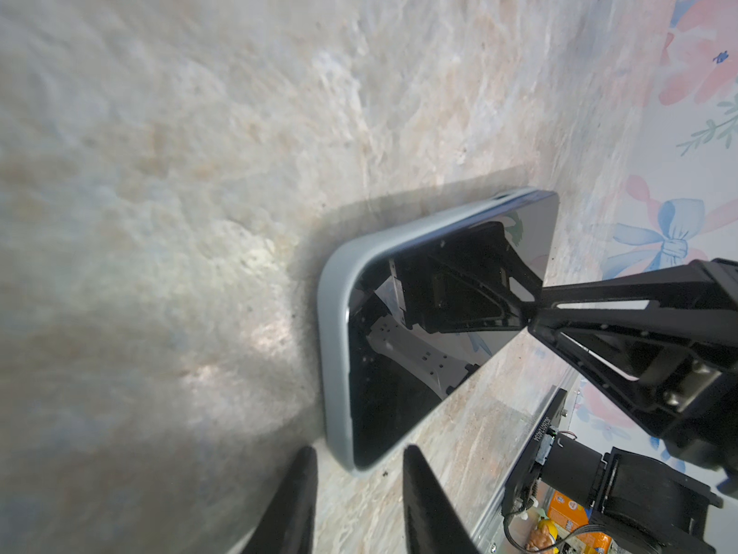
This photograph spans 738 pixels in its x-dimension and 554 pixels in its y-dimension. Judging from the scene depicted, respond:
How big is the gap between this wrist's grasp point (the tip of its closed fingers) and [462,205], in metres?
0.093

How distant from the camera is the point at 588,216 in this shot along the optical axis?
32.4 cm

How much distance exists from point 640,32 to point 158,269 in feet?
1.383

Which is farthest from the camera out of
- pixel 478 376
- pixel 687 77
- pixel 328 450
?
pixel 687 77

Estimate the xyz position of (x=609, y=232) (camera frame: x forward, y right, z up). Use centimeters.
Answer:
(45.8, 34.4, 5.9)

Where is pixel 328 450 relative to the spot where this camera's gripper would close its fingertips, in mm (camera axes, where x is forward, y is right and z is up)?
(8, -10, -1)

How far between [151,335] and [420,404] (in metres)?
0.089

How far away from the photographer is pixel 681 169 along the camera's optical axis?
0.479 meters

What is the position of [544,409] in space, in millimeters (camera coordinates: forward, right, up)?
(412, 230, -163)

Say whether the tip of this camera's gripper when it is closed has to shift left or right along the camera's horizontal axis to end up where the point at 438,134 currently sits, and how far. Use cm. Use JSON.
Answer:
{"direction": "right", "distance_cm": 2.7}

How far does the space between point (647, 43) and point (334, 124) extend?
0.430 m

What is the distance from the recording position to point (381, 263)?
80 millimetres

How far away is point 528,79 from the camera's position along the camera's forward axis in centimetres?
14.8

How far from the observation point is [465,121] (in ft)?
0.383

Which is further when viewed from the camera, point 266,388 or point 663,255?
point 663,255

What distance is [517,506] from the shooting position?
0.353 meters

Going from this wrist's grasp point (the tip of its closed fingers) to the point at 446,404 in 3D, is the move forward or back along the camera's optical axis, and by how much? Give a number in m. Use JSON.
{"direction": "forward", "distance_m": 0.074}

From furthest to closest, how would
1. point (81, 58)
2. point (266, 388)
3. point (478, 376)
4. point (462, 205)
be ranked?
point (478, 376), point (462, 205), point (266, 388), point (81, 58)

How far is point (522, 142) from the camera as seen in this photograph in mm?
160

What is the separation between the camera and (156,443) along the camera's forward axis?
0.198 ft

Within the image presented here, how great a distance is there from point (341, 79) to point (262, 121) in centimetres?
2.3

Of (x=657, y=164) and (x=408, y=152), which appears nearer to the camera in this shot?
(x=408, y=152)

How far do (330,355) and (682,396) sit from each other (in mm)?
174

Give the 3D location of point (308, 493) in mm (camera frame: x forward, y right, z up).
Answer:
(77, -16, -51)

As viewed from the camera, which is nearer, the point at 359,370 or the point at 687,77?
the point at 359,370

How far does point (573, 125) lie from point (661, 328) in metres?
0.135

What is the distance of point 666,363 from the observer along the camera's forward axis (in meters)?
0.153
